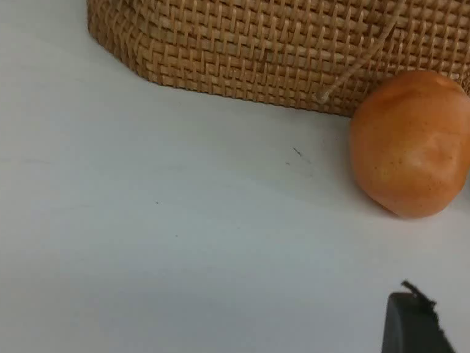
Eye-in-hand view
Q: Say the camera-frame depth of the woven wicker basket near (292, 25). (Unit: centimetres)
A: Somewhere near 29.4 cm.
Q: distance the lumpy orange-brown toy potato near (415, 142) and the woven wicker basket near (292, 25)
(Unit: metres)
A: That's roughly 0.091 m.
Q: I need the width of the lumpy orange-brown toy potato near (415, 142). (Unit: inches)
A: I'd say 2.6 in.
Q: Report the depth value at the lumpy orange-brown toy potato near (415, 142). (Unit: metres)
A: I'd say 0.265 m.
